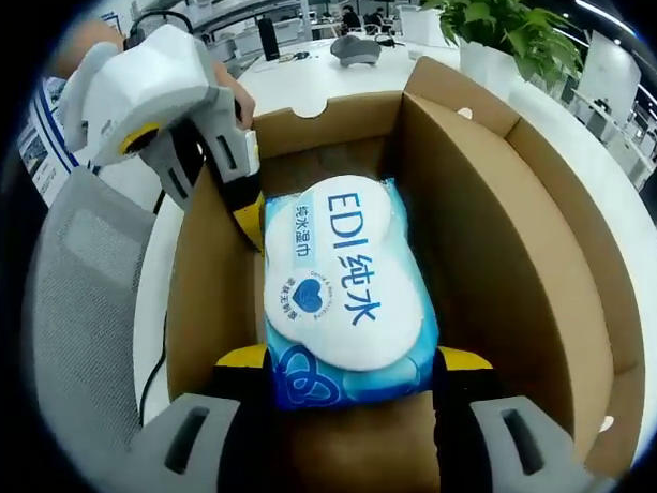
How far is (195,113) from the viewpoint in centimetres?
10.4

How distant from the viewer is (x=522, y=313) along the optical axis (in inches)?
2.62

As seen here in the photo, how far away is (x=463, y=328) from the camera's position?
0.11 meters

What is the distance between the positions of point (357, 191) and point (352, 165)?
3.51 inches

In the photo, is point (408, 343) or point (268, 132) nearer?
point (408, 343)

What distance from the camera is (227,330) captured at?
0.12 meters

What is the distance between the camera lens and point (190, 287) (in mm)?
96

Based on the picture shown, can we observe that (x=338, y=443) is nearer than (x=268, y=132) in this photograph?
Yes

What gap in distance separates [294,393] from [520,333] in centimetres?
10.8

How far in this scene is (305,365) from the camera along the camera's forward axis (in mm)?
92

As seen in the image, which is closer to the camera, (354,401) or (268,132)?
(354,401)

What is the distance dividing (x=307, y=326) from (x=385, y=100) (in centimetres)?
16.6

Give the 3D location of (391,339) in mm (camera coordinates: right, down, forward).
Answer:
(25, 38, 84)

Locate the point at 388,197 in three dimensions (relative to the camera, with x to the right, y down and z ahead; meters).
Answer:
(0.033, -0.027, 0.119)

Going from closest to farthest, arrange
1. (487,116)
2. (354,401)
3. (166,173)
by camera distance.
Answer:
(354,401) < (166,173) < (487,116)

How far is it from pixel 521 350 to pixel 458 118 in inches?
6.84

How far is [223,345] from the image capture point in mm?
110

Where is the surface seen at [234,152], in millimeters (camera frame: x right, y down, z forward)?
(-62, -61, 129)

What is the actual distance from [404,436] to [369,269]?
4.59 inches

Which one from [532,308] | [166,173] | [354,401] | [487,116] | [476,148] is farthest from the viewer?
[487,116]

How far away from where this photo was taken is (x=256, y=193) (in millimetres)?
151

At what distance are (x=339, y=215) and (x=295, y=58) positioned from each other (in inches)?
33.29

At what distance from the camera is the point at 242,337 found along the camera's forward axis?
0.440ft
